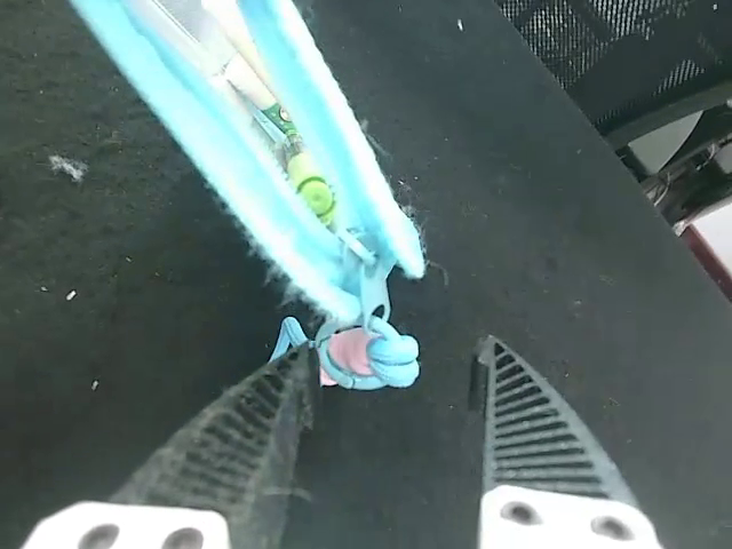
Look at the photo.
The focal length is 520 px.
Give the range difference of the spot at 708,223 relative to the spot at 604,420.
973mm.
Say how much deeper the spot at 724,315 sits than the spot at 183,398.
168mm.
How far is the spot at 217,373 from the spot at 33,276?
86mm.
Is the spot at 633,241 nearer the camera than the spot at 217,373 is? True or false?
False.
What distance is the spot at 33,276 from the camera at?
217mm.
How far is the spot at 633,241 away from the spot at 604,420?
138mm.
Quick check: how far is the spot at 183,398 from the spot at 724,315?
390mm.
